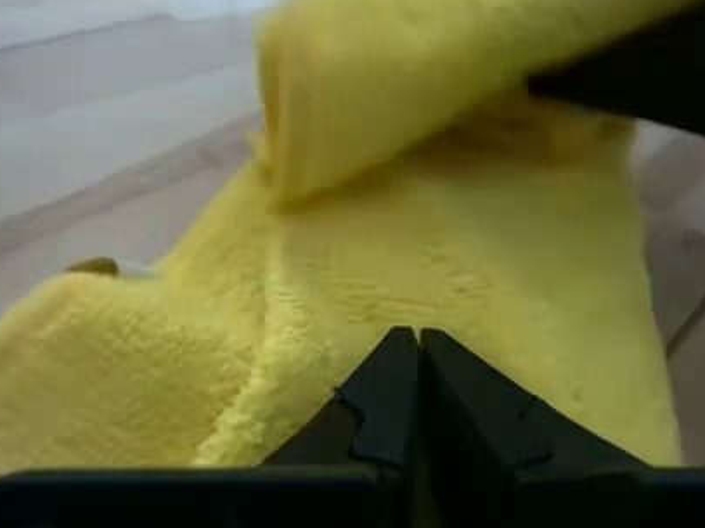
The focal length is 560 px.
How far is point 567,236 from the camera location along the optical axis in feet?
0.436

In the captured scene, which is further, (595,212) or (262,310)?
(595,212)

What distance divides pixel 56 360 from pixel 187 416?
1.02 inches

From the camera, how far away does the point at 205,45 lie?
8.66 inches

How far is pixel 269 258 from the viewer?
0.406 feet

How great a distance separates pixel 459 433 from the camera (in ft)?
0.247

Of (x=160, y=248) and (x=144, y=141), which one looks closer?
(x=160, y=248)

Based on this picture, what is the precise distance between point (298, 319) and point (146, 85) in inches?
4.98

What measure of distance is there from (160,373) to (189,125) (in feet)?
0.331

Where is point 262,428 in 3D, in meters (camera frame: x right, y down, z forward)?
(-0.015, 0.028, 0.095)

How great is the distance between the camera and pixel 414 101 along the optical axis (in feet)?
0.412

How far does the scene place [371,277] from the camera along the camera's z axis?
11.9cm

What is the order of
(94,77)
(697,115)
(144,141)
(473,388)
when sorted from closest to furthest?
(473,388)
(697,115)
(144,141)
(94,77)

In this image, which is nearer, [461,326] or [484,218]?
[461,326]

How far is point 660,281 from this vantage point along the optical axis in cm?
14.5

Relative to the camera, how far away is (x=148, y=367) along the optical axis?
0.101 meters

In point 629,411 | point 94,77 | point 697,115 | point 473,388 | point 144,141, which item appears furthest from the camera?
point 94,77

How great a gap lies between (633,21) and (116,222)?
13.1 cm

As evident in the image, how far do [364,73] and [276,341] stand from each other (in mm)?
59

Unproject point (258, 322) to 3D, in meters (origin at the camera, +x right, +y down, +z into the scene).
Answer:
(-0.018, 0.011, 0.111)

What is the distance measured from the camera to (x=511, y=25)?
0.121 meters

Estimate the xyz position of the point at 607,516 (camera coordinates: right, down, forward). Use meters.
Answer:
(0.018, 0.018, 0.039)

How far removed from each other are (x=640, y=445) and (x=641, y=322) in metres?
0.030
